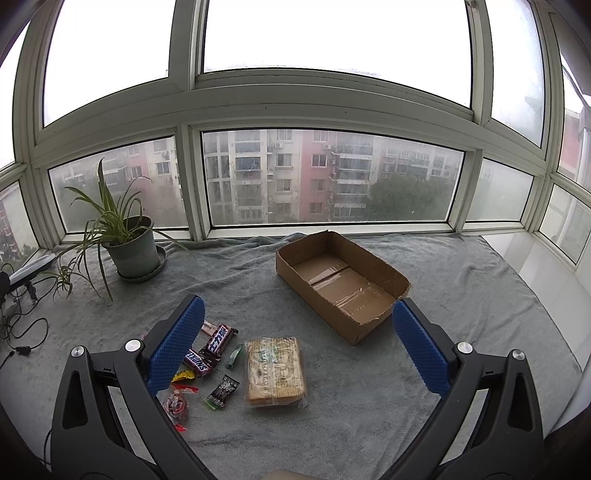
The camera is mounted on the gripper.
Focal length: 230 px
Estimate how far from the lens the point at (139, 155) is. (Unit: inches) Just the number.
19.5
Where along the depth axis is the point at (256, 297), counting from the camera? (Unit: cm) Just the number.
44.5
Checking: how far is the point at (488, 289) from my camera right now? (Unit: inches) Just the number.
17.3
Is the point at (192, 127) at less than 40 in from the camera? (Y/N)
Y
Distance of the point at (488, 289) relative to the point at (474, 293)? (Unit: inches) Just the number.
2.7
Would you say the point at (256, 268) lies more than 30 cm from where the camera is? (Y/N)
Y
